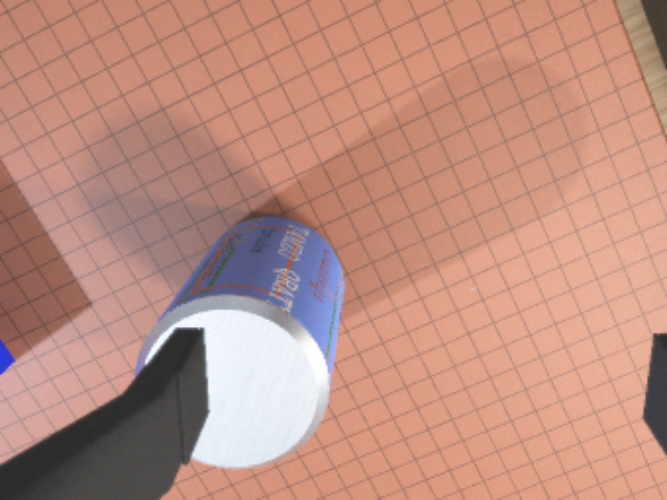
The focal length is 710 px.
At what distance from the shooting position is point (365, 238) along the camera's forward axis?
0.36 m

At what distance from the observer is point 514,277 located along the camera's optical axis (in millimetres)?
365

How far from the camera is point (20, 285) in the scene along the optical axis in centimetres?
38.6

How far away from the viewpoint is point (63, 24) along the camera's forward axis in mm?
339

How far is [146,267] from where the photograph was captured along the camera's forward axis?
378 mm

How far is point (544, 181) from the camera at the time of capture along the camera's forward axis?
34.7 cm

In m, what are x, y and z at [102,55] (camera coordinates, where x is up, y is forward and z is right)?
(0.095, 0.343, -0.111)

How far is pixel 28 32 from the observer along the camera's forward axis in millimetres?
341

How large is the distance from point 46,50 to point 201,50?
7.5 centimetres

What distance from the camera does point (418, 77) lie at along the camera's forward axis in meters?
0.34

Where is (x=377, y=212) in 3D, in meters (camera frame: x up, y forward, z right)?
(0.020, 0.359, 0.023)
